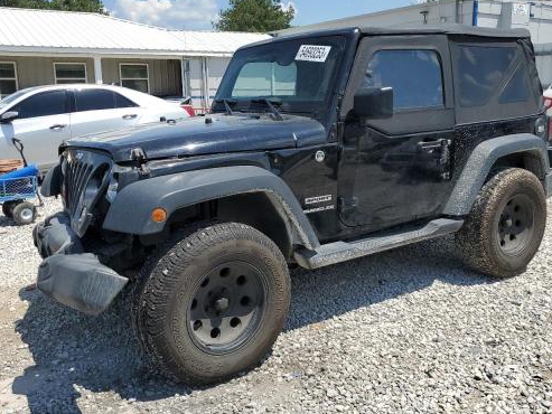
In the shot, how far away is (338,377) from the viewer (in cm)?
330

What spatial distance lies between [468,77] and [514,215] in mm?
1271

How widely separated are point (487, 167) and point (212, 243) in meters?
2.53

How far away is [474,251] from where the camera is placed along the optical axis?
458 centimetres

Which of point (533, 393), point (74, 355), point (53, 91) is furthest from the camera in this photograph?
point (53, 91)

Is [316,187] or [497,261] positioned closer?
[316,187]

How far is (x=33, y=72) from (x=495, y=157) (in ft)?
62.0

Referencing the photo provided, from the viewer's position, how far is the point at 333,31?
4.00 m

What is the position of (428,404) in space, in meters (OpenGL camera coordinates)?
(0.82, -1.07, -3.01)

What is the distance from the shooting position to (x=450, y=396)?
308 centimetres

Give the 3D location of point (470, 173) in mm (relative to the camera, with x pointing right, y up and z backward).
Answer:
(1556, 263, -4485)

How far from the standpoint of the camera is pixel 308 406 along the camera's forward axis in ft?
9.93

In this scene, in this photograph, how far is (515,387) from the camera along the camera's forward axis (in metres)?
3.14

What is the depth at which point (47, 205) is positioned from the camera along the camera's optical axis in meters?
8.32

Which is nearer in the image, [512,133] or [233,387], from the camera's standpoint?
[233,387]

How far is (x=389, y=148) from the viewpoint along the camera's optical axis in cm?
399

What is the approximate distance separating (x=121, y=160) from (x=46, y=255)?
98 centimetres

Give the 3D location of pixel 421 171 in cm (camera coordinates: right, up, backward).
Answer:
(110, 26, -423)

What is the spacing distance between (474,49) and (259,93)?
5.98ft

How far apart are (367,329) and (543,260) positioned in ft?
7.67

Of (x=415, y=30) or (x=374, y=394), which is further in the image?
(x=415, y=30)

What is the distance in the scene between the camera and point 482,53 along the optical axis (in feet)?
15.5

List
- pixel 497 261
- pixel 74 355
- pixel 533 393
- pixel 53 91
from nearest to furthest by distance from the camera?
1. pixel 533 393
2. pixel 74 355
3. pixel 497 261
4. pixel 53 91
